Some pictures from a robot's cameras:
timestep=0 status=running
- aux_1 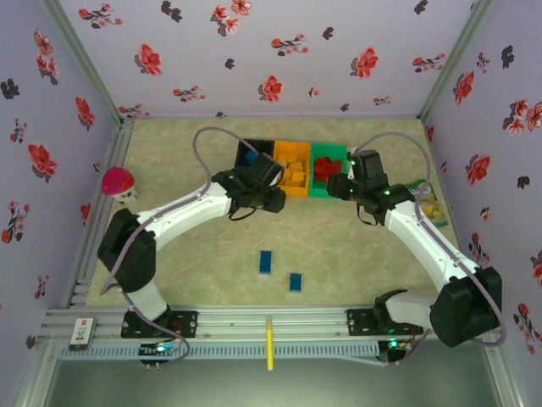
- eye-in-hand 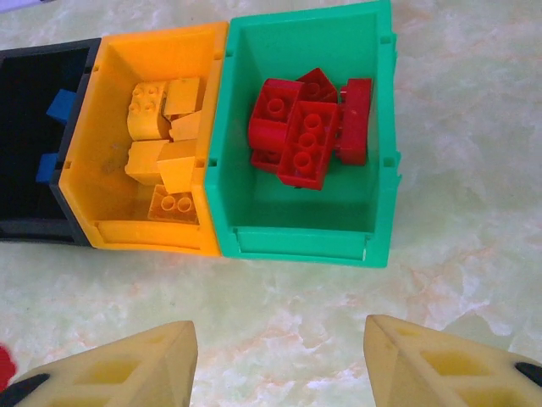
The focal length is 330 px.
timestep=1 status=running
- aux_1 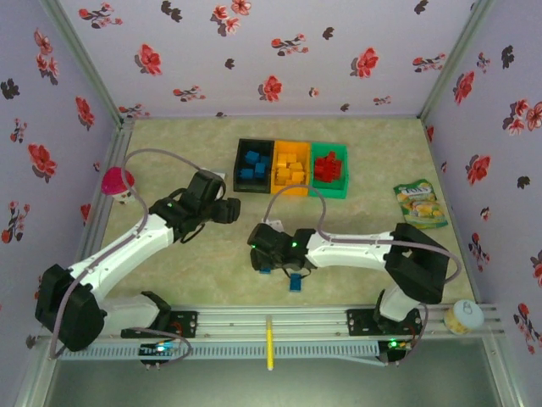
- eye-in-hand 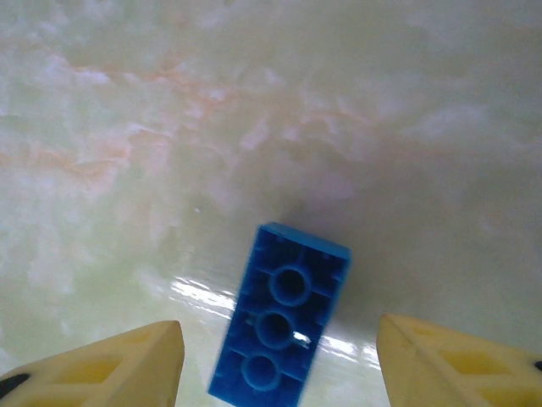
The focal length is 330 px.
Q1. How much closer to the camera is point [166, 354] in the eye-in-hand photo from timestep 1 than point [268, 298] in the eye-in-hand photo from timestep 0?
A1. 0.185 m

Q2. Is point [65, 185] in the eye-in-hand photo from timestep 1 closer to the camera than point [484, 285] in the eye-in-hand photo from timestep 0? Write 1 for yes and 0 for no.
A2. 1

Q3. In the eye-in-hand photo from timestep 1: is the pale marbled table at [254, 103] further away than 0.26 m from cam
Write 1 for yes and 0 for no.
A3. 0

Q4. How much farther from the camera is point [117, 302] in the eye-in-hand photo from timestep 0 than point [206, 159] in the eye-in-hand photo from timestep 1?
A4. 0.160 m

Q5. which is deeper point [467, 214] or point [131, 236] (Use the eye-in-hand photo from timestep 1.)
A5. point [131, 236]

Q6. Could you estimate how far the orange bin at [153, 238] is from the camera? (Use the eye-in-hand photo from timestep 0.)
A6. about 0.264 m

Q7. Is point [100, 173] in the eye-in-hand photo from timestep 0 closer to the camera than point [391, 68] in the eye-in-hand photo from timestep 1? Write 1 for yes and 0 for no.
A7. 0

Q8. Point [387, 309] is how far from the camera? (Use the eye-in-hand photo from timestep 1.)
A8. about 0.124 m

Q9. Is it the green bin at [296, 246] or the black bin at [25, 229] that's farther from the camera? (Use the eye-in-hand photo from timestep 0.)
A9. the black bin

